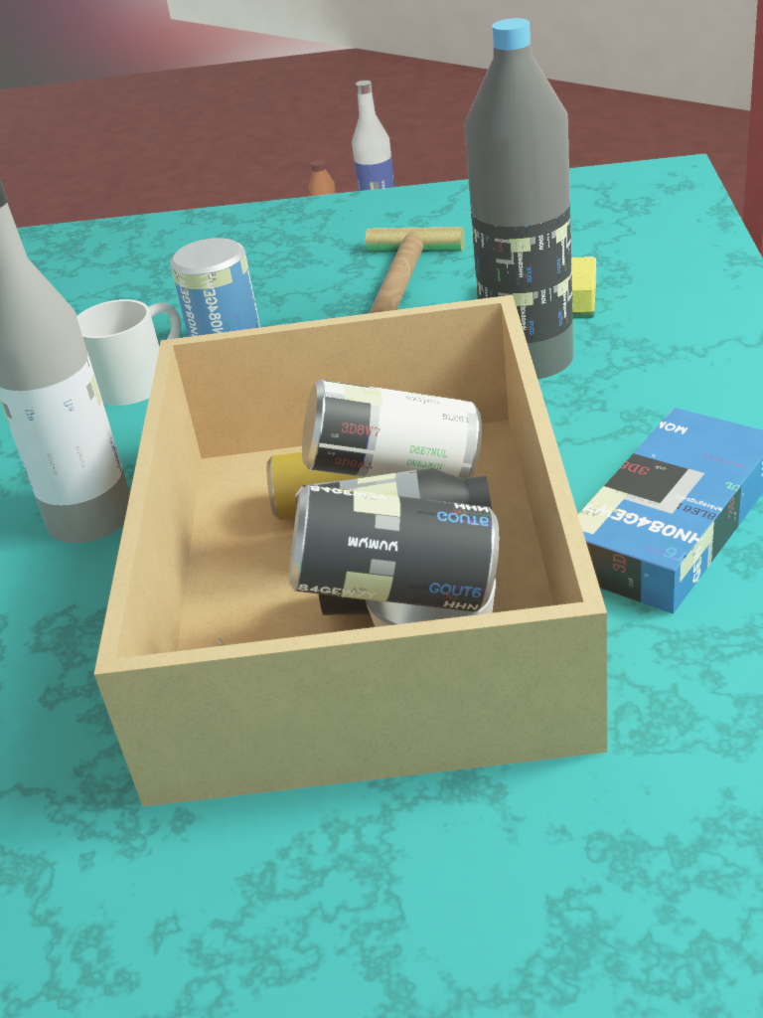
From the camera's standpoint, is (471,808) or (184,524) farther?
(184,524)

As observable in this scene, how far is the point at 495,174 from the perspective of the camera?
1.015m

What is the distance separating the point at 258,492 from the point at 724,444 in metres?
0.386

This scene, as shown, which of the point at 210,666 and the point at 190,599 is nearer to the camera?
the point at 210,666

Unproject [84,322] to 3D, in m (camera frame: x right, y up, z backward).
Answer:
(-0.292, 0.183, -1.187)

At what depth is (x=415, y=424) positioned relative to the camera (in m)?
0.859

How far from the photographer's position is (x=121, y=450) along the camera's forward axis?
43.96 inches

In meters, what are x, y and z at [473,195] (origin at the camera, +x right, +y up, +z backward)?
(0.080, 0.273, -1.050)

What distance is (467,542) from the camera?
72.2cm

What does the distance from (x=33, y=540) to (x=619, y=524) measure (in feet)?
1.607

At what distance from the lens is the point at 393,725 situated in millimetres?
742

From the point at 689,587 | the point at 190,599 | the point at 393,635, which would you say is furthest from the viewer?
the point at 190,599

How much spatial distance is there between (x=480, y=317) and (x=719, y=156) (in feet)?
10.309

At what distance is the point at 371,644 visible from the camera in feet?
2.298

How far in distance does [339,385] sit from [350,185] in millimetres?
3293

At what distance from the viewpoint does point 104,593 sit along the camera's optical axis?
3.126 feet

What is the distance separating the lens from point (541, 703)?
737 millimetres
